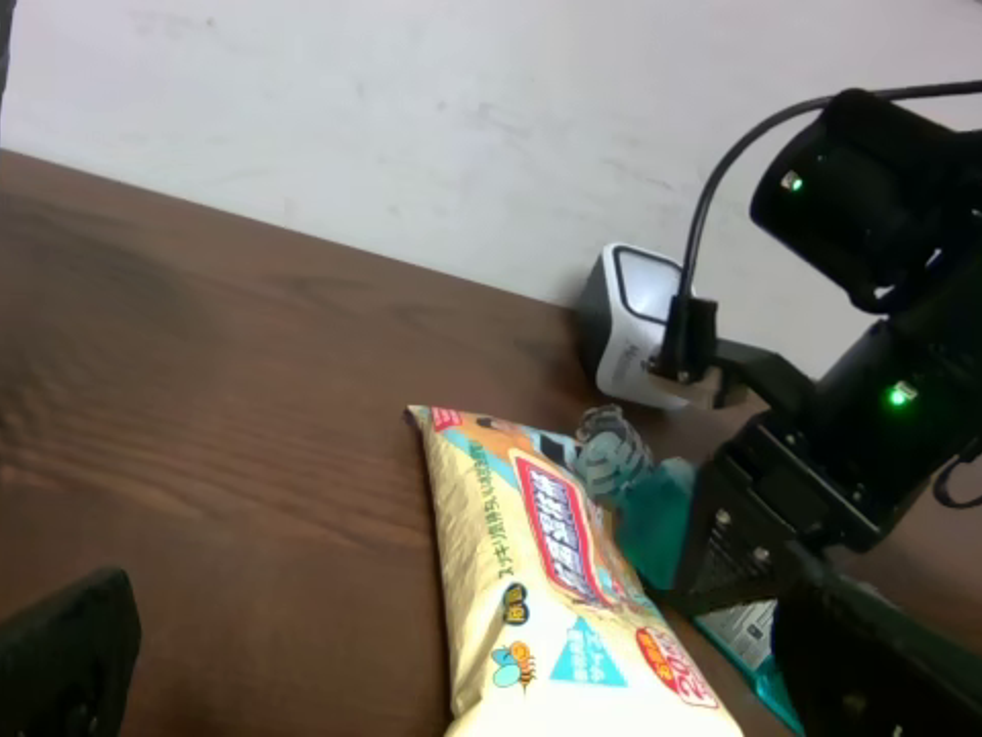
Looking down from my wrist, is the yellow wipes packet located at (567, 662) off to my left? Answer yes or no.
no
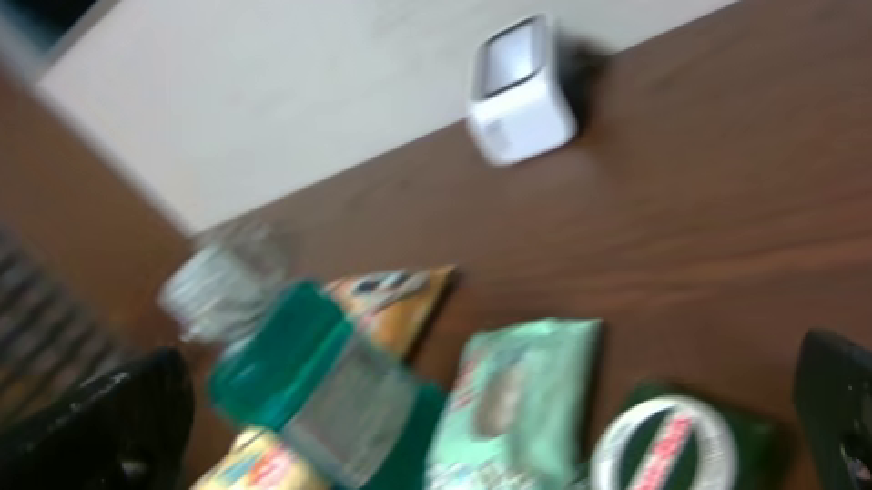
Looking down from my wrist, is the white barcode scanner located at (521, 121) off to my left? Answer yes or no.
no
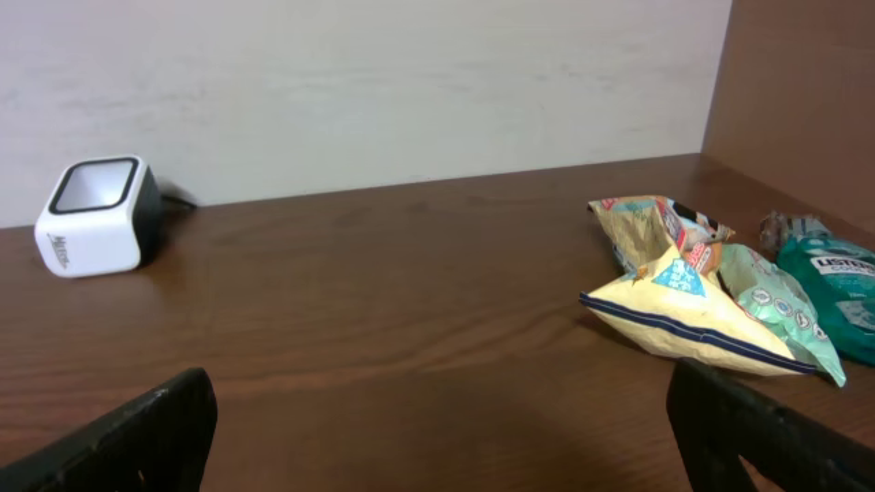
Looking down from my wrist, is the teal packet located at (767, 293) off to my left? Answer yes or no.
no
